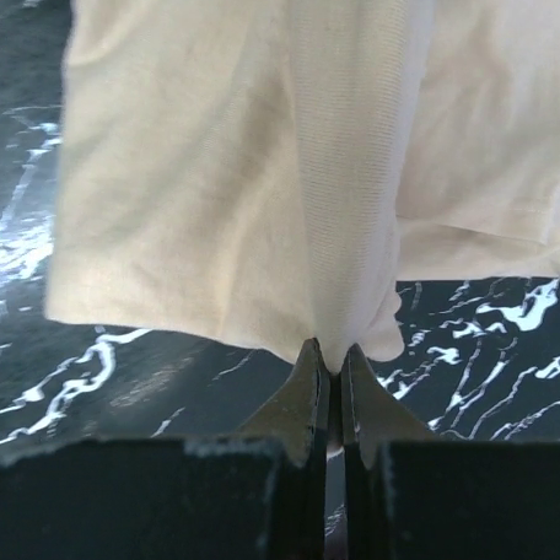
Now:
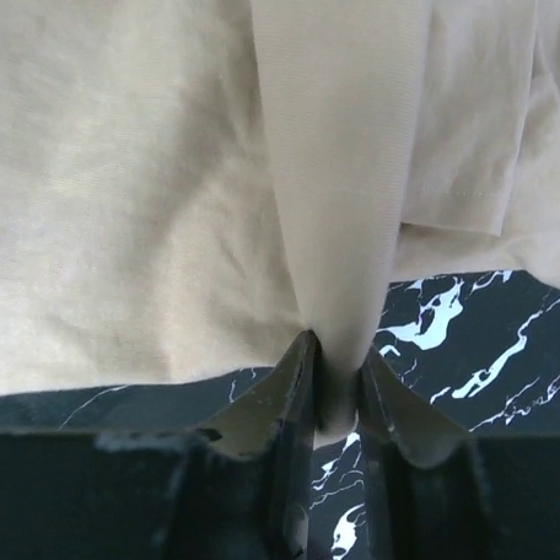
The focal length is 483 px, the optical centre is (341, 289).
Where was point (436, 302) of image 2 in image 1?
[538, 292]
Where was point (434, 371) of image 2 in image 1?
[526, 351]
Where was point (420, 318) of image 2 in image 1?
[524, 303]
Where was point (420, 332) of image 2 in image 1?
[522, 315]
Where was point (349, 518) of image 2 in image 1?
hidden
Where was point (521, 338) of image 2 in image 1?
out of view
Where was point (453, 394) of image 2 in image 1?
[537, 374]
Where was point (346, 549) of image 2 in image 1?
hidden
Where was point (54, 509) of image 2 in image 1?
on the gripper
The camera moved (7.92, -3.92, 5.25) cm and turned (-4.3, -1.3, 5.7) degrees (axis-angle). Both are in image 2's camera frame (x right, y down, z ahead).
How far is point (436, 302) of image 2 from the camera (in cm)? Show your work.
Match in image 1: (538, 292)
Lens distortion: small
With the camera's turn undone = (538, 292) rotated by (4.3, 1.3, -5.7) degrees = (549, 235)
Shift in x = 549 - 436 = 113 px
Pixels from centre = 549 - 341 = 208 px
Depth = (focal length · move right - pixels from centre · move ahead) / shift = (483 · 7.92 - 208 · 5.25) / 113 = (3825.36 - 1092) / 113 = 2733.36 / 113 = 24.2 cm
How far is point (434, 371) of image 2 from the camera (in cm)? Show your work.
Match in image 1: (526, 351)
Lens distortion: small
With the camera's turn undone = (526, 351) rotated by (4.3, 1.3, -5.7) degrees = (541, 296)
Shift in x = 541 - 434 = 107 px
Pixels from centre = 541 - 341 = 200 px
Depth = (focal length · move right - pixels from centre · move ahead) / shift = (483 · 7.92 - 200 · 5.25) / 107 = (3825.36 - 1050) / 107 = 2775.36 / 107 = 25.9 cm
